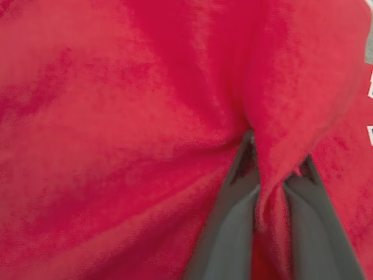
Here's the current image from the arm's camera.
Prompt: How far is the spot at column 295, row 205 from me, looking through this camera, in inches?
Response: approximately 2.9 inches

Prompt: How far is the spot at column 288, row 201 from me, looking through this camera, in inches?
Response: approximately 3.1 inches

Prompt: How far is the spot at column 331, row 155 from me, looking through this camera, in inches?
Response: approximately 5.5 inches

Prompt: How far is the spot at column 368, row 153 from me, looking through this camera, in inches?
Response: approximately 5.5 inches

